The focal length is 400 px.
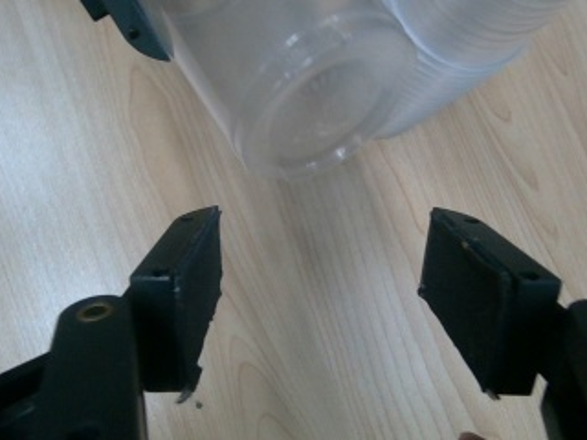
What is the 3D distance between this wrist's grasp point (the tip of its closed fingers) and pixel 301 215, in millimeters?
120

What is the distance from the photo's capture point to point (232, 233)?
0.22 meters

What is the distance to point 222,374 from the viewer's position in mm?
213

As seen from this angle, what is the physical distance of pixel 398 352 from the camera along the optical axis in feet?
0.78

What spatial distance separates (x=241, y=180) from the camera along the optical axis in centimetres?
22.6

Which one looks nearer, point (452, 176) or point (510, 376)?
point (510, 376)

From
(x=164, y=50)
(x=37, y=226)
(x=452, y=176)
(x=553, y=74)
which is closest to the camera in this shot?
(x=164, y=50)

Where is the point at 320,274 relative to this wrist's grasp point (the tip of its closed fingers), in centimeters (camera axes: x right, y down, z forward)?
(0.9, 2.5, 11.9)

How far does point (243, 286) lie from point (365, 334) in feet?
0.26

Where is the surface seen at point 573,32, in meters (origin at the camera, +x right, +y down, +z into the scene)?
(0.208, -0.140, 0.299)

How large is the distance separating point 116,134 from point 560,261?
0.29 m

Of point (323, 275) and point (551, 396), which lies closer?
point (551, 396)

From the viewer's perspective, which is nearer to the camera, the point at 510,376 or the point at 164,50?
the point at 510,376

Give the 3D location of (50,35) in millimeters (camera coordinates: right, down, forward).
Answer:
(-130, -99, 209)

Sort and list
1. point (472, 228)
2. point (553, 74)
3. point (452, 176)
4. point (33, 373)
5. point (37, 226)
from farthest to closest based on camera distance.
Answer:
point (553, 74) > point (452, 176) > point (37, 226) > point (472, 228) > point (33, 373)

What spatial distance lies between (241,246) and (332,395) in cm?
9.9

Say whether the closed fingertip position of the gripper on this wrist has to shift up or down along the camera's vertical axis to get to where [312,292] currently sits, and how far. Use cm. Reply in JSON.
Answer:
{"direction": "down", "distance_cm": 3.5}

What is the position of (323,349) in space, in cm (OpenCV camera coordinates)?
(1.7, 7.4, 22.7)

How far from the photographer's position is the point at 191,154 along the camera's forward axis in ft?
0.72

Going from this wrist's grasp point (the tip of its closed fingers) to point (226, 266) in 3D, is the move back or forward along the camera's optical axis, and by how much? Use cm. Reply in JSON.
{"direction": "forward", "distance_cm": 10.7}

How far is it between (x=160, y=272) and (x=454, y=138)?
242 millimetres

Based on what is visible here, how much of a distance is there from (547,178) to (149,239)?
26.5cm

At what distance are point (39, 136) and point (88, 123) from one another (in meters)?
0.03

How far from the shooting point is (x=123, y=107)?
0.705ft

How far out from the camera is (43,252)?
199 mm

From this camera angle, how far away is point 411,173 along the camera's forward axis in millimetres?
253

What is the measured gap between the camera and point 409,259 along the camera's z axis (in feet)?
0.81
